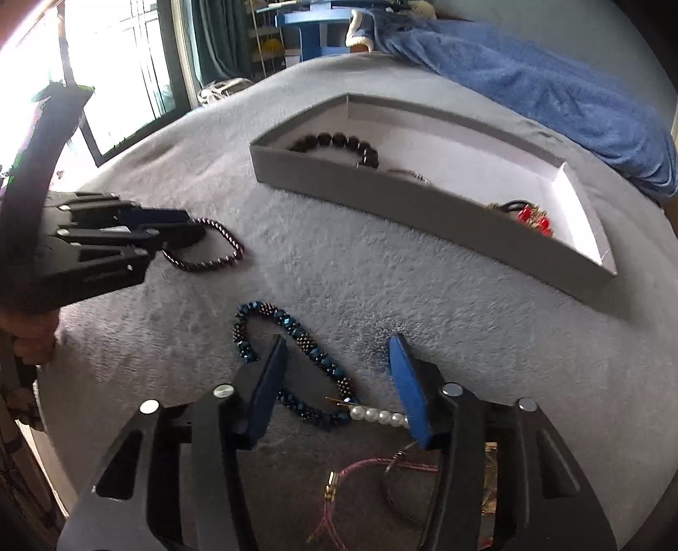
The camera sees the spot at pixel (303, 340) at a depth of 12.1 cm.
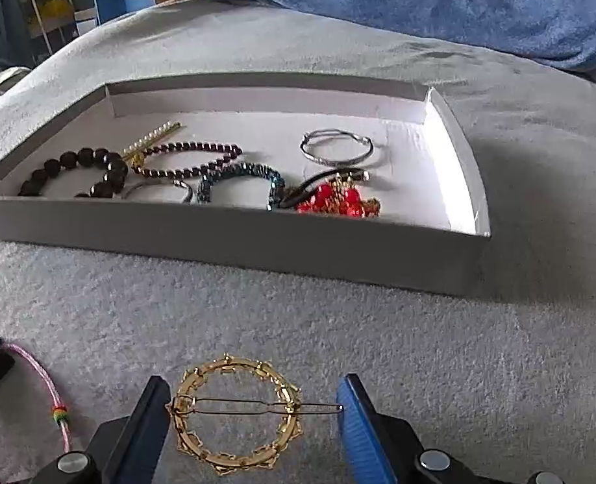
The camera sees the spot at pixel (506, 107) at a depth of 39.4 cm.
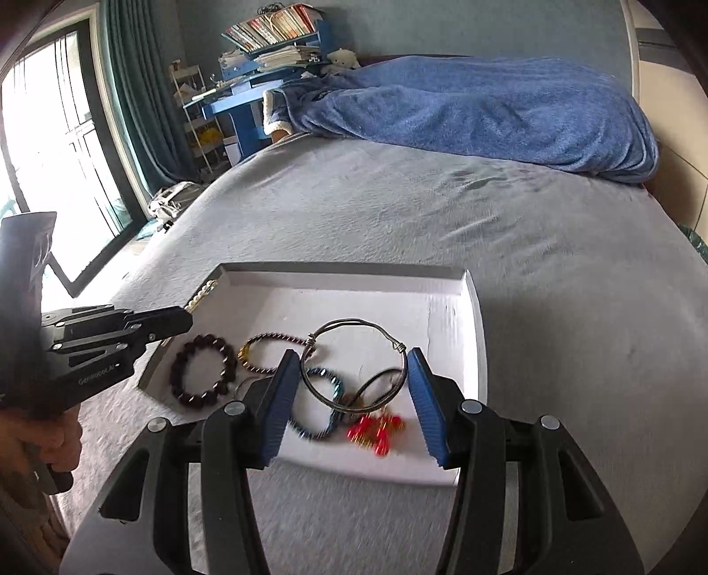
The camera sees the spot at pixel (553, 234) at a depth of 32.9 cm.
